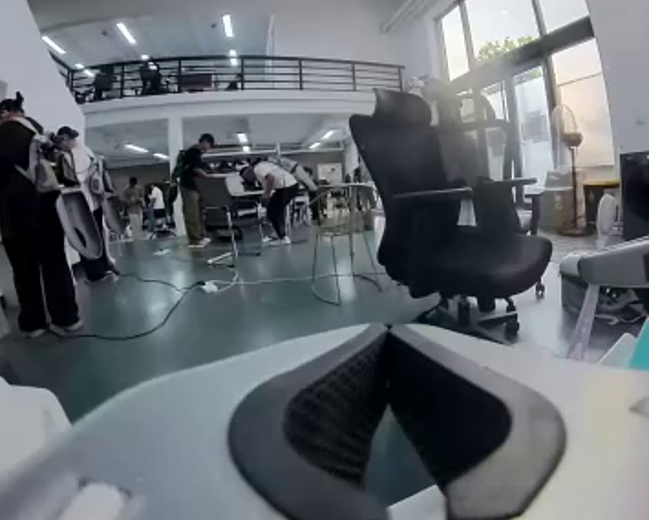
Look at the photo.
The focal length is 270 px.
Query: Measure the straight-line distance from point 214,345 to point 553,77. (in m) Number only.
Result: 4.78
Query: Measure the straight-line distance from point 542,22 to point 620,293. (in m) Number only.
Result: 4.09
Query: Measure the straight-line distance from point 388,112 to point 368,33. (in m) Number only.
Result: 5.90
